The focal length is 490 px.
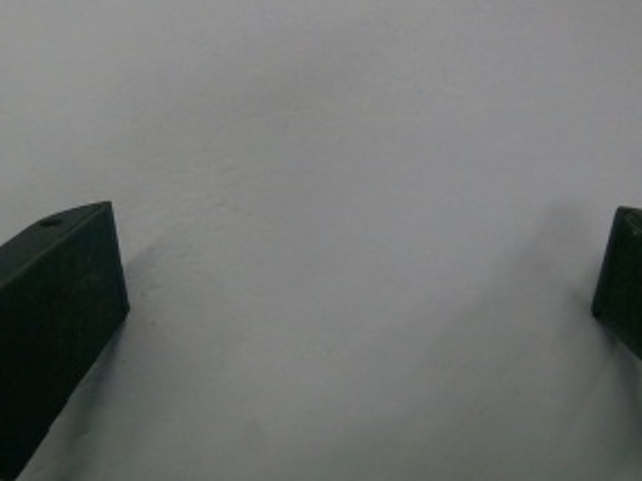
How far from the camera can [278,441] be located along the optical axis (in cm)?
8.9

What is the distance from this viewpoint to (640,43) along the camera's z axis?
0.422 feet

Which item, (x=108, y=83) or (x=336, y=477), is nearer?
(x=336, y=477)

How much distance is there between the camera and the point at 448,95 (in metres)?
0.121

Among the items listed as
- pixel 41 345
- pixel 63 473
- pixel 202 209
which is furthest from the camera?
pixel 202 209

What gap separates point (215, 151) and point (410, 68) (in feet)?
0.177

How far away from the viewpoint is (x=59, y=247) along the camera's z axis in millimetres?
71

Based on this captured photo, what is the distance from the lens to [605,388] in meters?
0.094

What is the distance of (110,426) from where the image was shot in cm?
9.0

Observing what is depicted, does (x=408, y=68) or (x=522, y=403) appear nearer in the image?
(x=522, y=403)

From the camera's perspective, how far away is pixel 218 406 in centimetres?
9.1

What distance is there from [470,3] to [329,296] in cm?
9.3

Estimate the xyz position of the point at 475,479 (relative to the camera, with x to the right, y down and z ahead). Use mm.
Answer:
(28, 43, 87)

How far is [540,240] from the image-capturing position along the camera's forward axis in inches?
4.16

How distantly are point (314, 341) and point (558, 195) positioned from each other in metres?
0.065

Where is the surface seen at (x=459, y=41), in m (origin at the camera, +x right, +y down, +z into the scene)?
(0.037, -0.053, 0.127)

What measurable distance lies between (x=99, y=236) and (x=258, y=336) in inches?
1.38

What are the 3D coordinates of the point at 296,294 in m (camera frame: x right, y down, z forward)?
(-0.005, 0.011, 0.100)

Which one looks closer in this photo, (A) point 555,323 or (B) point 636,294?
(B) point 636,294

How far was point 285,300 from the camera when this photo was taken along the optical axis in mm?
99

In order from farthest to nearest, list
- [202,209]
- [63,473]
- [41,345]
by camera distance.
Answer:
[202,209] > [63,473] > [41,345]

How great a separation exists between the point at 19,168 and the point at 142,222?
0.107 feet

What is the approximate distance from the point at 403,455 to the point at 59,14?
136mm
